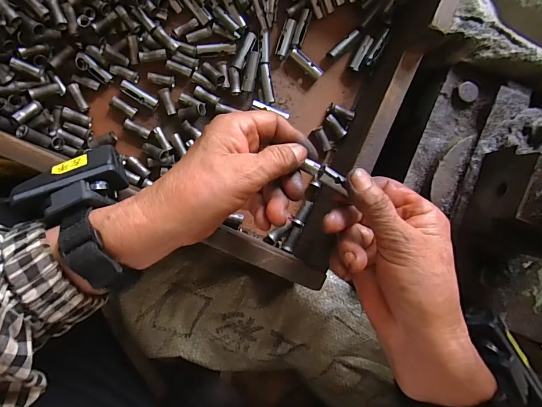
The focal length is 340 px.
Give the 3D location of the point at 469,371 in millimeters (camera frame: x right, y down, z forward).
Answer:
(117, 99, 226)

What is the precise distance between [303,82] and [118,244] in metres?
0.234

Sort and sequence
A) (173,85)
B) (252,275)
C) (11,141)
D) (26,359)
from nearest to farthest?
(26,359) < (11,141) < (173,85) < (252,275)

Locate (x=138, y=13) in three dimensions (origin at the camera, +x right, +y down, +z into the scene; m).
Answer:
(-0.119, -0.171, 0.285)

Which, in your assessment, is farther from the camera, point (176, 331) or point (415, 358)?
point (176, 331)

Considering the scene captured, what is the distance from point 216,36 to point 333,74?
122mm

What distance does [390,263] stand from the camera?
0.766 ft

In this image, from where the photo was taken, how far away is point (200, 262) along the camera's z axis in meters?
0.333

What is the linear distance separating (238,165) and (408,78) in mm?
184

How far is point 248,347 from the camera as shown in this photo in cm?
34.0

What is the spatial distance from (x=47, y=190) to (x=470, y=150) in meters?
0.343

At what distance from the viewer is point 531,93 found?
0.328 meters

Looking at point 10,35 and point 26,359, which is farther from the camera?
point 10,35

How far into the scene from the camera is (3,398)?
8.82 inches

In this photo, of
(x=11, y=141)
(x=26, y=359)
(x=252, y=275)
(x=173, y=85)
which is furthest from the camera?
(x=252, y=275)

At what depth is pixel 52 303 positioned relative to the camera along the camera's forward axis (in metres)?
0.202

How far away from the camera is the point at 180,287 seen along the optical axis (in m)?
0.323

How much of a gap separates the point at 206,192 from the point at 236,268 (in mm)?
155

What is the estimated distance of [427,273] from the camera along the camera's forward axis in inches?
8.94

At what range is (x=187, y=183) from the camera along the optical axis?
206 mm

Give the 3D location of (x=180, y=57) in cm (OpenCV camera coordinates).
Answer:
(-8.6, -13.6, 30.4)

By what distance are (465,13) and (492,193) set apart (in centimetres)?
17.3
